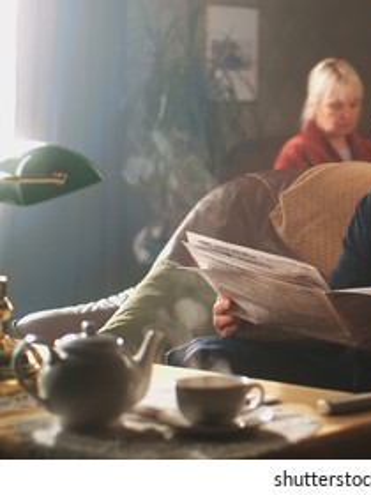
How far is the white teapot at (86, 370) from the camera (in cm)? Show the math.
Opposite edges: (13, 370), (152, 370)
Actual size ≈ 19.8 cm
Size in pixels = 152 - 13 = 139 px
Focal length ≈ 1890 px
Depth = focal length · actual size / size in pixels = 1890 · 19.8 / 139 = 269.2 cm
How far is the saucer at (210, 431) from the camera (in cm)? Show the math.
Opposite edges: (133, 414), (273, 415)
Actual size ≈ 20.1 cm
Size in pixels = √((273 - 133)² + (415 - 414)²) = 140 px
Depth = focal length · actual size / size in pixels = 1890 · 20.1 / 140 = 271.4 cm
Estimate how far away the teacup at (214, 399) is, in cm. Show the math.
Opposite edges: (175, 397), (264, 397)
Actual size ≈ 12.4 cm
Size in pixels = 264 - 175 = 89 px
Depth = focal length · actual size / size in pixels = 1890 · 12.4 / 89 = 263.3 cm
